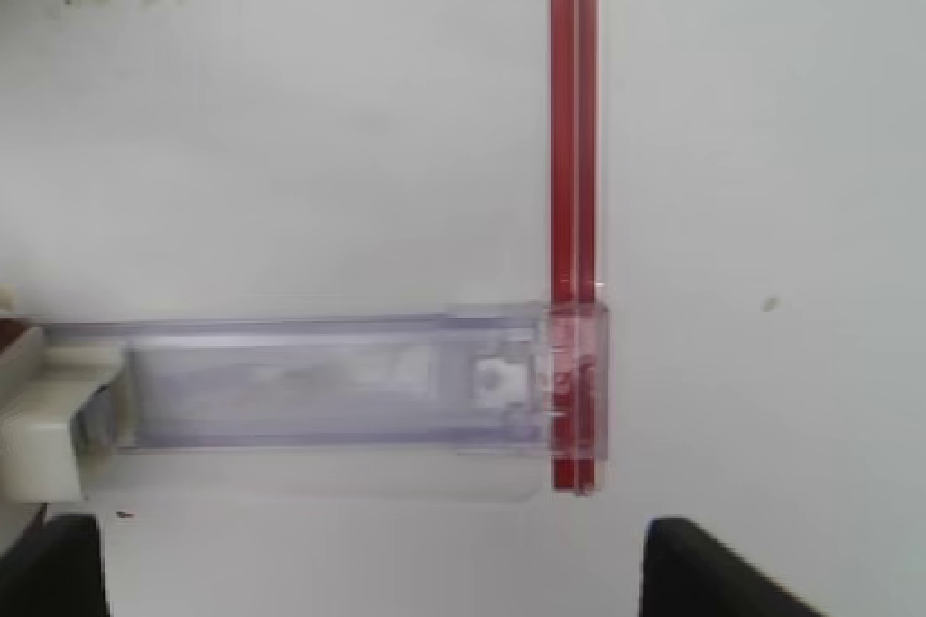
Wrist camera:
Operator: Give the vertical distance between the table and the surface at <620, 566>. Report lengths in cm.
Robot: 0.0 cm
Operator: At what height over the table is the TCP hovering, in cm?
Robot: 10.1 cm
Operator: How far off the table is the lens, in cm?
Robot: 20.3 cm
